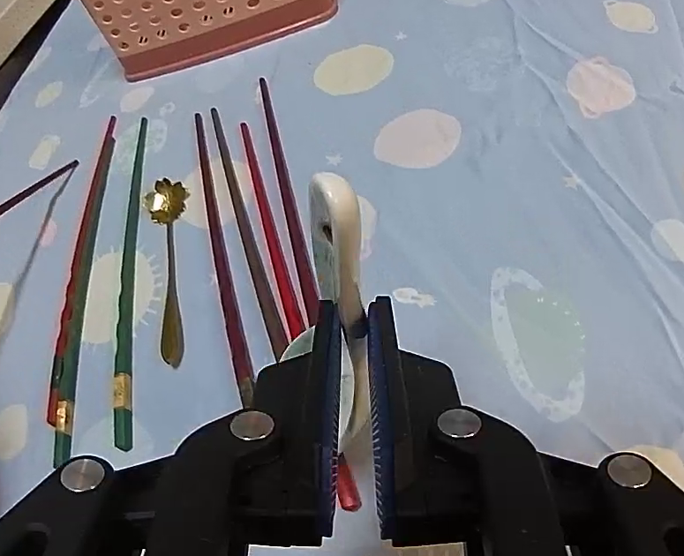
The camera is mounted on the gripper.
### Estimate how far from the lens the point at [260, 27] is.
373 mm

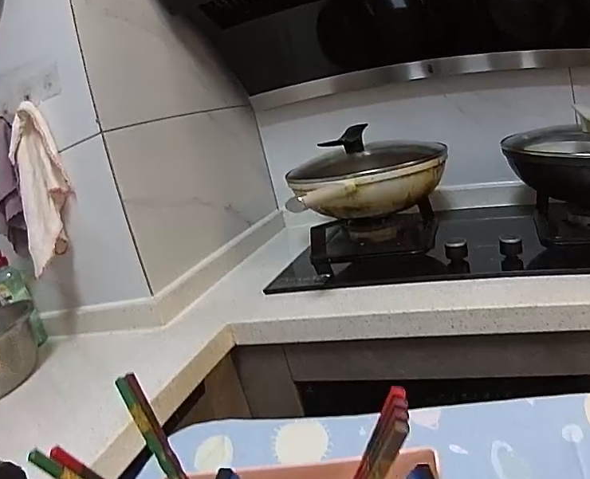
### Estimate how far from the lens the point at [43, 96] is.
789 mm

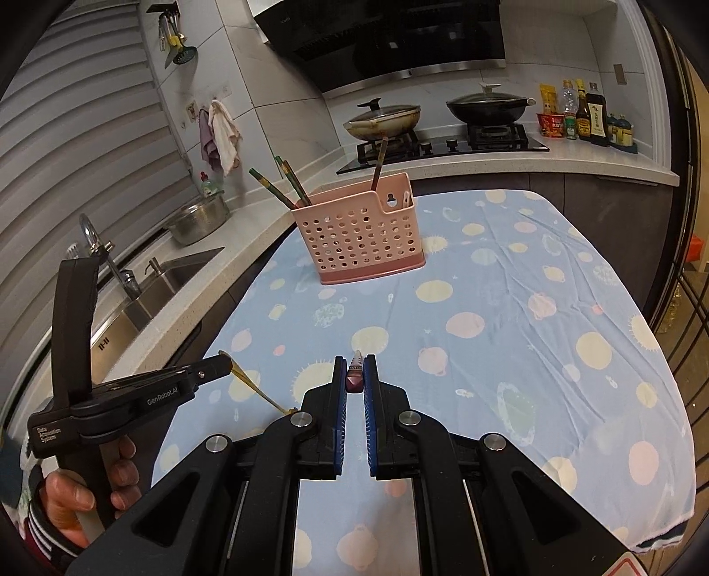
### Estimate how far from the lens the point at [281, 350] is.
378 mm

